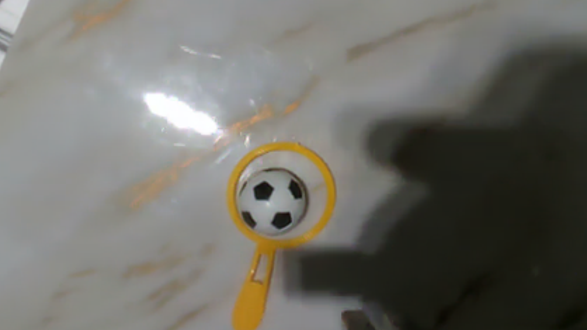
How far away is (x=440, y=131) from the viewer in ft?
1.164

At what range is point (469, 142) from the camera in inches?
14.01

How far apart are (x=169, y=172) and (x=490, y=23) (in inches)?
7.61

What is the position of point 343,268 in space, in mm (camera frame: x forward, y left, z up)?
(357, -28, -58)

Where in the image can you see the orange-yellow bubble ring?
(253,295)

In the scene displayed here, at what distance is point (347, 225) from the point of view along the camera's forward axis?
35.5cm

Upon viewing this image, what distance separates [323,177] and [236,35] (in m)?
0.091

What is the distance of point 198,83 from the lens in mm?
347

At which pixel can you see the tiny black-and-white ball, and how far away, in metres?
(273,201), 0.318 metres

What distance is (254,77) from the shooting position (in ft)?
1.143

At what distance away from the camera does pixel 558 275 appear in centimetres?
36.2

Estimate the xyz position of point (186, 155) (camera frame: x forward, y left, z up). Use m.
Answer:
(0.349, 0.060, 0.005)

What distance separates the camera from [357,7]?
1.143ft

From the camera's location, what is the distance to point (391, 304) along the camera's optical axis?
0.359 meters

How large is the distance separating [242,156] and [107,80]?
3.33 inches

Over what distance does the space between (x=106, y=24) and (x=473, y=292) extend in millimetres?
252
